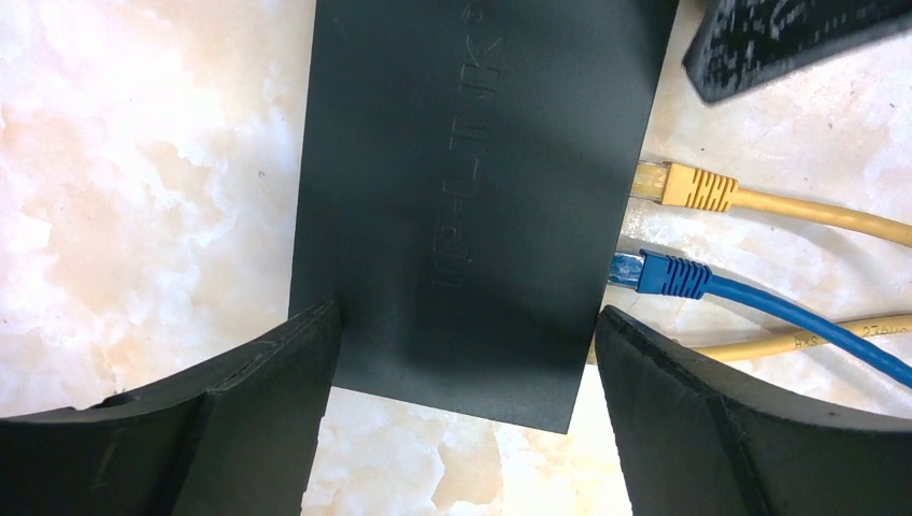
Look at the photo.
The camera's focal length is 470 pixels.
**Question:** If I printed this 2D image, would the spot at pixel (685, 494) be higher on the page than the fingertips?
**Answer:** no

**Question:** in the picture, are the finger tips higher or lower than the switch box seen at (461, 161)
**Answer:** lower

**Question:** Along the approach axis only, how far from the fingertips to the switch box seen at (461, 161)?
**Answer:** 2.9 cm

